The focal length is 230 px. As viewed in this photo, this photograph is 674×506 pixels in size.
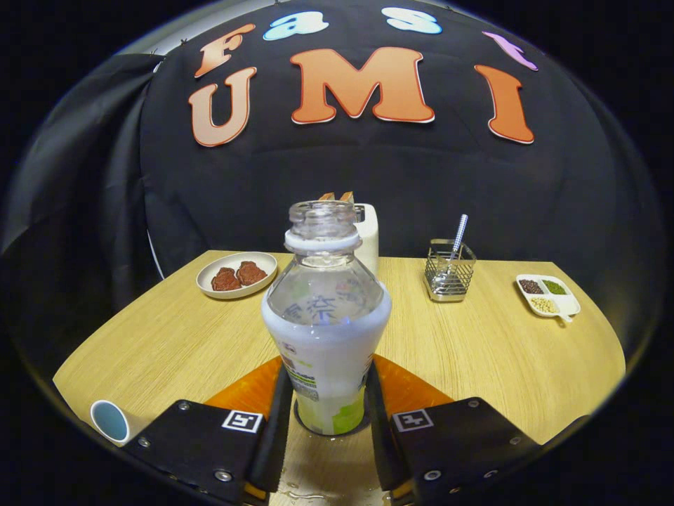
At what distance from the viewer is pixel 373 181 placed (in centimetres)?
53.7

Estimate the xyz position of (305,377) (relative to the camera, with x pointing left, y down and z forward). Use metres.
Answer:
(0.014, 0.066, 0.093)

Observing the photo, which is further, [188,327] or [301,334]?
[188,327]

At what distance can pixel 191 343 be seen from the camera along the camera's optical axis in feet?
0.927

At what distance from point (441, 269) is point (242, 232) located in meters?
0.608

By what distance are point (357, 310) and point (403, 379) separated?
6.1cm

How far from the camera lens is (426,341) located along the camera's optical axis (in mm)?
284

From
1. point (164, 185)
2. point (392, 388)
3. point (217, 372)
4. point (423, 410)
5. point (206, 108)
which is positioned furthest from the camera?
point (164, 185)

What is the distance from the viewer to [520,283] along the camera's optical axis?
375 mm

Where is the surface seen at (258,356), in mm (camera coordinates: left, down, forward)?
(106, 160, 268)

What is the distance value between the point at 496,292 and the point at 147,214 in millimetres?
1362

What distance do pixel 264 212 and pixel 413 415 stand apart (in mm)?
675

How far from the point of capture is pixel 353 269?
0.092m

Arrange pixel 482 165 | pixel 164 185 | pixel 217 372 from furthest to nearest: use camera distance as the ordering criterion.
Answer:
pixel 164 185 > pixel 482 165 > pixel 217 372

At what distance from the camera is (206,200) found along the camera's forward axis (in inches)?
27.88

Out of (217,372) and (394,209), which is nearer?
(217,372)

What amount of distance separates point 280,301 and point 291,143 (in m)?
0.585

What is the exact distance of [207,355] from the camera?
26.0 centimetres

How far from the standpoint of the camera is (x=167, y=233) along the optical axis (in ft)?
2.745

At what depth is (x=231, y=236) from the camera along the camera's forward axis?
736mm

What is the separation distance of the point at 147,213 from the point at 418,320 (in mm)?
1207

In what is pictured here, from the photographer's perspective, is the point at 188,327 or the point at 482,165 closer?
the point at 188,327

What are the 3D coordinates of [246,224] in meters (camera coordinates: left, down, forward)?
(0.288, -0.107, 0.695)
